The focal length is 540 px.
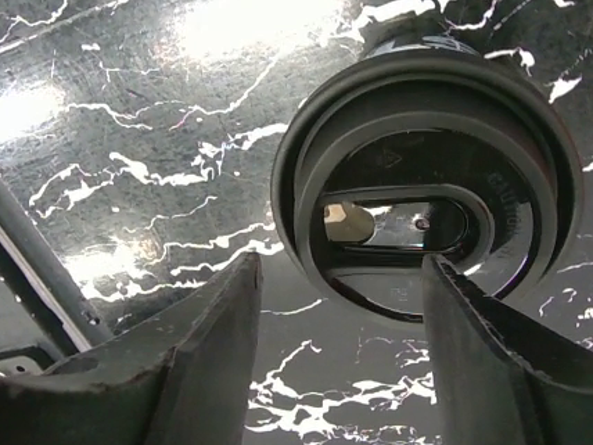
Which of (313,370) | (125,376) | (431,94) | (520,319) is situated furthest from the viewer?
(313,370)

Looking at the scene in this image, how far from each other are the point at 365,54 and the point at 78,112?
5.67 inches

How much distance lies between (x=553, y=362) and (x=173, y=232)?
25.0 cm

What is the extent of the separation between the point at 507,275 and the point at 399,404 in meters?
0.210

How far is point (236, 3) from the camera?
228mm

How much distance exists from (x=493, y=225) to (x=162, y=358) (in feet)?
0.318

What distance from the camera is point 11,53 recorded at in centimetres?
26.2

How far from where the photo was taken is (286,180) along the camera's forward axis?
159 millimetres

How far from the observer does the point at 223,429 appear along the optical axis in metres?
0.105

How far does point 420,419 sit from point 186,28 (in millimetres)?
264

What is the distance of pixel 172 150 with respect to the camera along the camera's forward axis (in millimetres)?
273

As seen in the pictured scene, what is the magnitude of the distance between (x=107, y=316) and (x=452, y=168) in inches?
10.62

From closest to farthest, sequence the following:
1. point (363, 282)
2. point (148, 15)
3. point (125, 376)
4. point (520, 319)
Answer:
point (125, 376), point (520, 319), point (363, 282), point (148, 15)

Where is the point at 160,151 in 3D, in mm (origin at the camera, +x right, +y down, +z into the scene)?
(-67, -35, 275)

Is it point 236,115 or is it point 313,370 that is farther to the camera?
point 313,370

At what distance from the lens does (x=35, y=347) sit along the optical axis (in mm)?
370

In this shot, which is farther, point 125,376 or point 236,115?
point 236,115

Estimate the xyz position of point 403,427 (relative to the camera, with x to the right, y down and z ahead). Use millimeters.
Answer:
(69, 131, 348)

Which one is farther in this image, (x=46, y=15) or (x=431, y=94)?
(x=46, y=15)

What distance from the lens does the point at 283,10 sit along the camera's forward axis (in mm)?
225

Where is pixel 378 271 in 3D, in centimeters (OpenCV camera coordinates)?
(2.4, 1.4, 15.7)

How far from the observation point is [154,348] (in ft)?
0.278

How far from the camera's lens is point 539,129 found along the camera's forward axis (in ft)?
0.449
